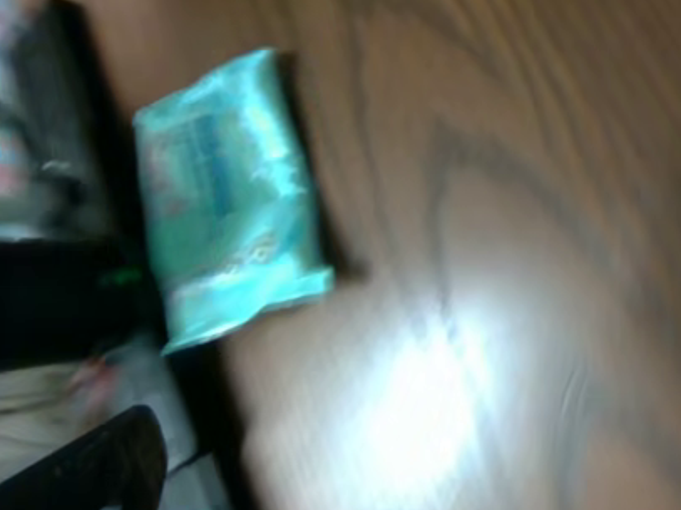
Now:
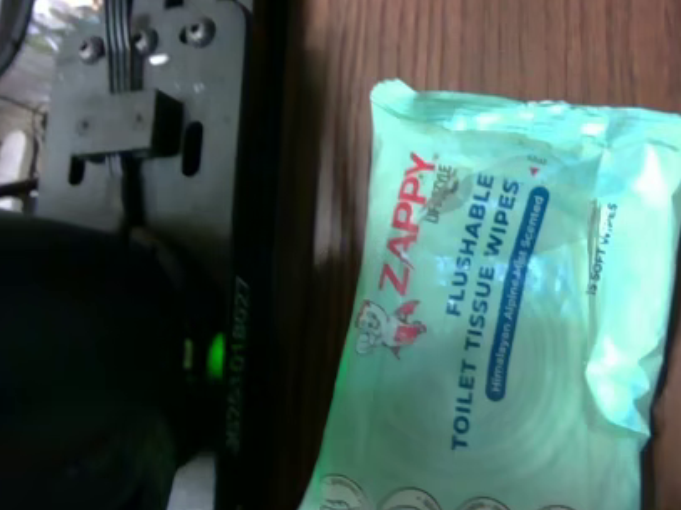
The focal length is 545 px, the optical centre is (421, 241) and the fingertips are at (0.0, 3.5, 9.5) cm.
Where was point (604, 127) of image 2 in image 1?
[222, 76]
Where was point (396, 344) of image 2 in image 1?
[175, 212]
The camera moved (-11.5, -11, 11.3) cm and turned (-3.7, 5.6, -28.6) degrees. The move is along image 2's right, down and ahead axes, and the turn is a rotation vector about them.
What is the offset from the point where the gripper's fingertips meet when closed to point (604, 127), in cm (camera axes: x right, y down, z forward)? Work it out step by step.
In image 1: (222, 76)
Lens distortion: small
Corrected for the turn = (222, 76) rotated by (3.7, -5.6, 28.6) degrees = (276, -62)
Shift in x = 276 - 604 = -328 px
Pixels from centre = 276 - 421 = -145 px
Depth = (focal length * move right - pixels from centre * move ahead) / shift = (545 * (-11.5) - (-145) * 11.3) / (-328) = (-6267.5 - (-1638.5)) / (-328) = -4629 / (-328) = 14.1 cm
Right of the camera = (x - centre x) * depth / focal length = (604 - 421) * 14.1 / 545 = 4.7 cm
Down from the camera = (y - centre y) * depth / focal length = (127 - 241) * 14.1 / 545 = -2.9 cm
Offset = (right, down, depth) - fingertips = (4.7, -2.9, 14.1) - (0.0, 3.5, 9.5) = (4.7, -6.4, 4.6) cm
Between the fingers? no
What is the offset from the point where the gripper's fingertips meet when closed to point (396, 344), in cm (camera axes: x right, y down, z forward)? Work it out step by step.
In image 1: (175, 212)
Lens distortion: small
Corrected for the turn = (175, 212) rotated by (3.7, -5.6, 28.6) degrees = (163, 41)
Shift in y = 41 - 344 = -303 px
Pixels from centre = 41 - 241 = -200 px
Depth = (focal length * move down - pixels from centre * move ahead) / shift = (545 * (-11) - (-200) * 11.3) / (-303) = (-5995 - (-2260)) / (-303) = -3735 / (-303) = 12.3 cm
Right of the camera = (x - centre x) * depth / focal length = (396 - 421) * 12.3 / 545 = -0.6 cm
Down from the camera = (y - centre y) * depth / focal length = (344 - 241) * 12.3 / 545 = 2.3 cm
Offset = (right, down, depth) - fingertips = (-0.6, 2.3, 12.3) - (0.0, 3.5, 9.5) = (-0.6, -1.2, 2.8) cm
Between the fingers? no
